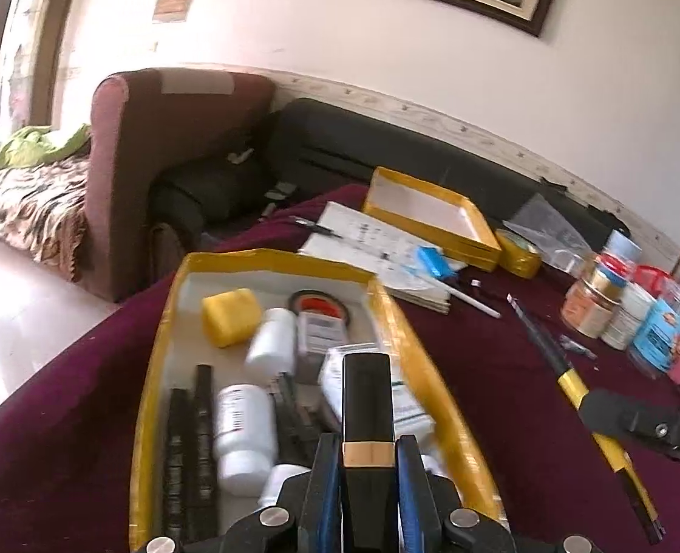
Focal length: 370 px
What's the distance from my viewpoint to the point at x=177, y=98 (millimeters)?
Approx. 1151 millimeters.
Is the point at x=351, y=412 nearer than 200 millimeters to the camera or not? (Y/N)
Y.
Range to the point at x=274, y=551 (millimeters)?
Approx. 61 millimeters.
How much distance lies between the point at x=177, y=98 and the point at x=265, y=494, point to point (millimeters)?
Approx. 1367 millimeters.
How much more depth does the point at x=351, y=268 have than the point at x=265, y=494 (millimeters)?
Approx. 204 millimeters.
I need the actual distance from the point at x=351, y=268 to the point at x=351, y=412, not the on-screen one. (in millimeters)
Approx. 257 millimeters.
